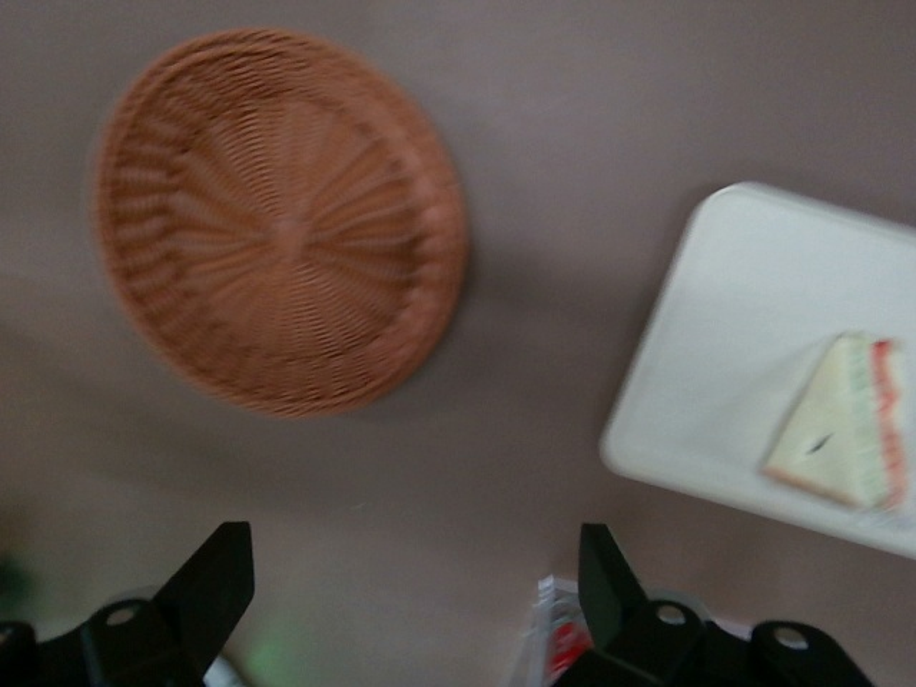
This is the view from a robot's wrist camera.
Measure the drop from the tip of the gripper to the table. About 33.0 cm
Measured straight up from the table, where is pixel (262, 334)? About 1.5 cm
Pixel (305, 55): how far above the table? About 5.2 cm
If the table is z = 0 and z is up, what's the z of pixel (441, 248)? About 4.0 cm
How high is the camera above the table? About 46.5 cm
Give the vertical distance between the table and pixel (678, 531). About 0.0 cm
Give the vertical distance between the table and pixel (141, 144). About 3.8 cm
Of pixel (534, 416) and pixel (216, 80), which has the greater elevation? Pixel (216, 80)
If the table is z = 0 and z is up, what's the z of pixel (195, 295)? About 1.6 cm
